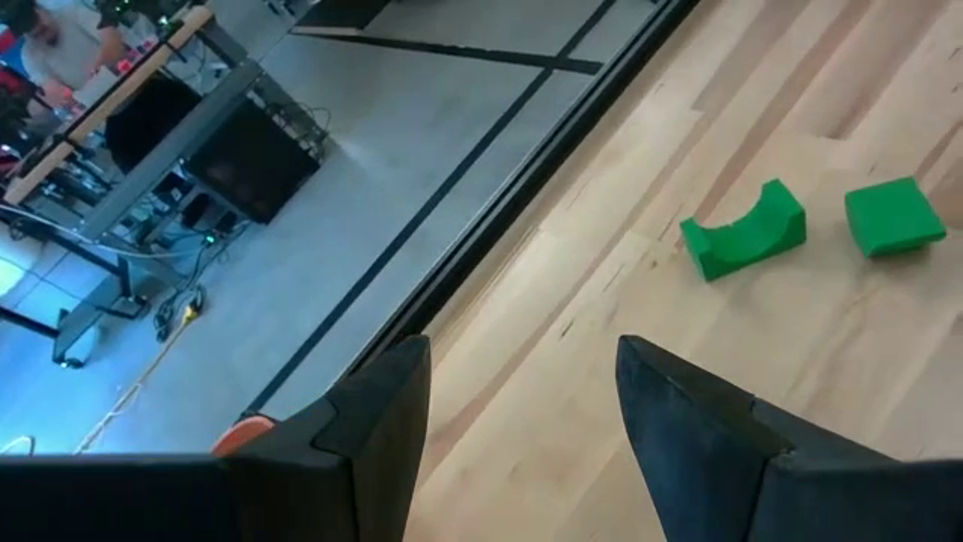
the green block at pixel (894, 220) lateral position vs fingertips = right 20cm
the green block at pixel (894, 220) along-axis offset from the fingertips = 14cm
